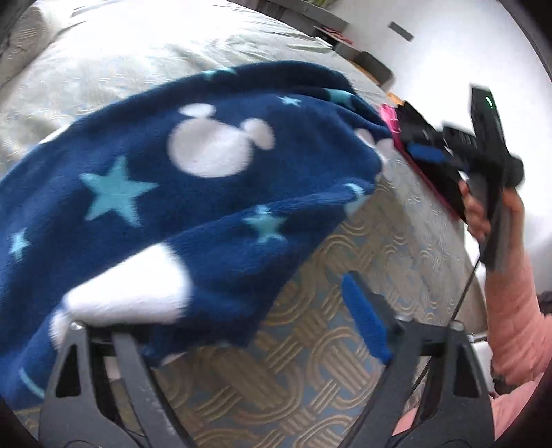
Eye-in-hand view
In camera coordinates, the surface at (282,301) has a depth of 198 mm.
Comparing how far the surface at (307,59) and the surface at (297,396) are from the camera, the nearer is the surface at (297,396).
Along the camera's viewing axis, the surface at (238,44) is 466 mm out.
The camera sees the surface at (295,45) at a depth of 530 mm.
